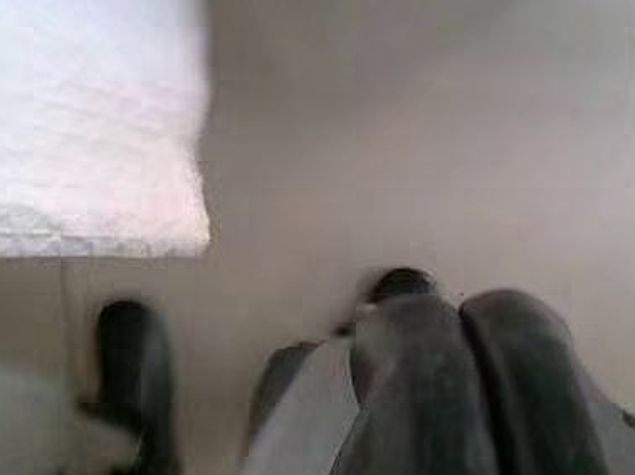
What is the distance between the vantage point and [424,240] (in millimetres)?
576

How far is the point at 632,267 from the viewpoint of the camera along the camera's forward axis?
54.7 cm

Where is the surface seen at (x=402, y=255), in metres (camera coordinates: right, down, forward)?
(0.074, 0.016, 0.582)

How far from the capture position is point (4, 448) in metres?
0.369

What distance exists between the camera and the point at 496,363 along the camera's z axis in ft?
0.229

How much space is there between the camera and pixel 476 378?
68 millimetres

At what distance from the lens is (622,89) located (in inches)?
21.17

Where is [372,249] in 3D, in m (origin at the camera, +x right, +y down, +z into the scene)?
(0.048, 0.010, 0.585)

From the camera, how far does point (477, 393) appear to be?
66 millimetres

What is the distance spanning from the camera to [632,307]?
55.0 cm

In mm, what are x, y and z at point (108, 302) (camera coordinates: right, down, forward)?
(-186, 59, 616)

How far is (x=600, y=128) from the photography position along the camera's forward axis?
0.542 m
